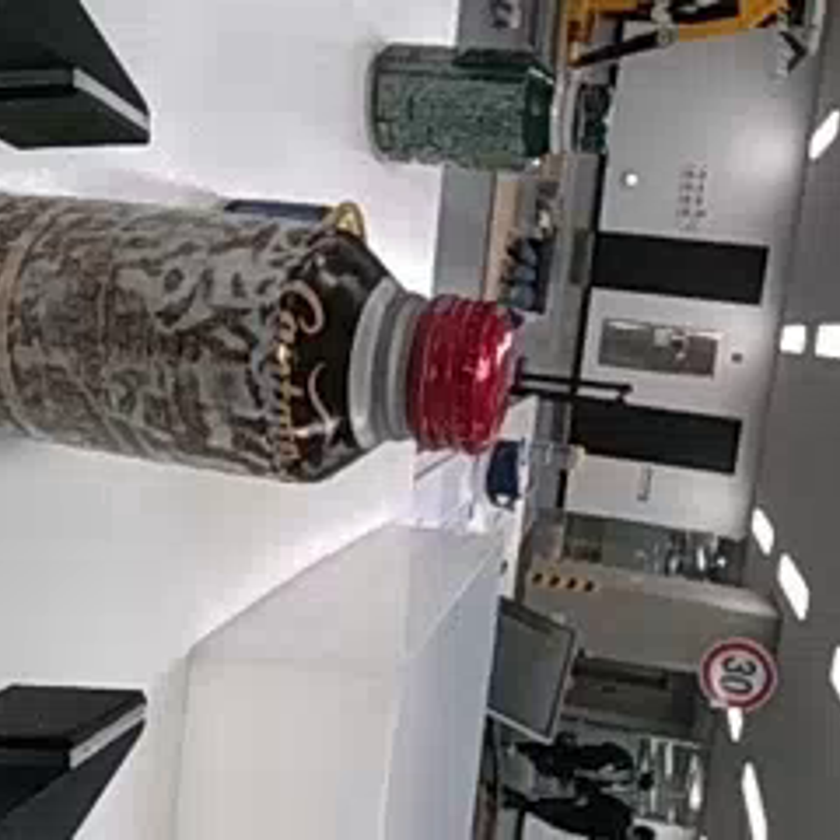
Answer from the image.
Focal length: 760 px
Scanning the photo from left to right, which object comes up first: the red-capped bottle at <208, 341> or the red cap at <463, 365>?

the red-capped bottle

If you packed items into a bag while scanning the picture left to right, would the red-capped bottle at <208, 341> go in after the red cap at <463, 365>?

no

